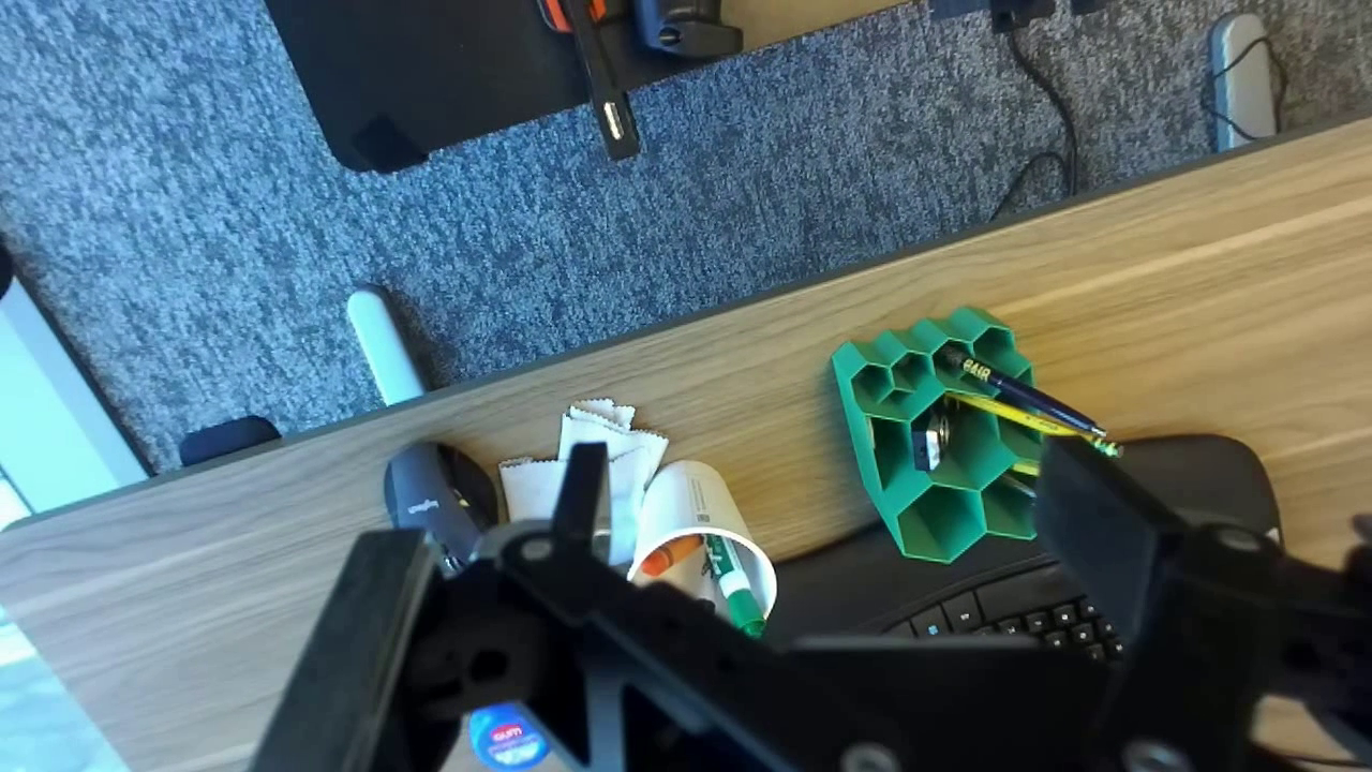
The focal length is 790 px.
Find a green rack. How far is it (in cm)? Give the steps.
Location: (950, 505)
Edge pixels: (917, 322), (980, 539)
Size in pixels = sqrt((980 - 917)^2 + (539 - 322)^2) = 226 px
Physical size: about 13.9 cm
Distance = focal length * physical size / size in pixels = 790 * 13.9 / 226 = 48.6 cm
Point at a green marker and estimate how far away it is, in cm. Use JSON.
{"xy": [726, 569], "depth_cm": 48.0}
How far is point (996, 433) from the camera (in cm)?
47.5
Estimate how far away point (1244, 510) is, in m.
0.554
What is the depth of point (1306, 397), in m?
0.553
